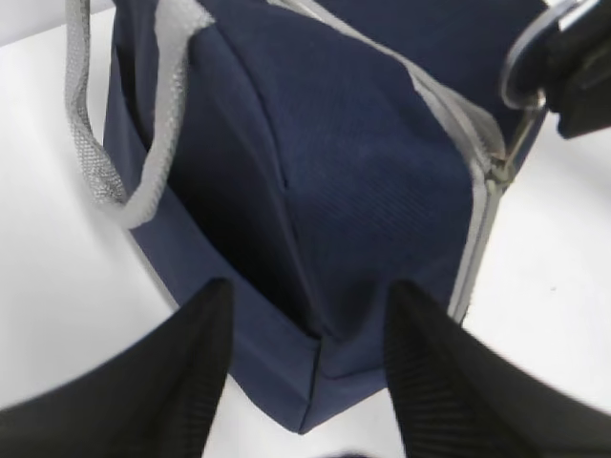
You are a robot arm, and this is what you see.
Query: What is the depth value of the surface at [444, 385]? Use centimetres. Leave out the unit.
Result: 8.0
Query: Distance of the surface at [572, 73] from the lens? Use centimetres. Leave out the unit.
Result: 12.0
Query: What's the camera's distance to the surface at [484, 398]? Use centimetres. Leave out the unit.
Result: 6.9
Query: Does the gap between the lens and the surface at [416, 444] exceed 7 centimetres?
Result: Yes
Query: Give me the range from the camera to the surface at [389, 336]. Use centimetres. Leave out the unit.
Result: 11.5
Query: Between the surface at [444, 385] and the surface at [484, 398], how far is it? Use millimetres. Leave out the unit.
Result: 12
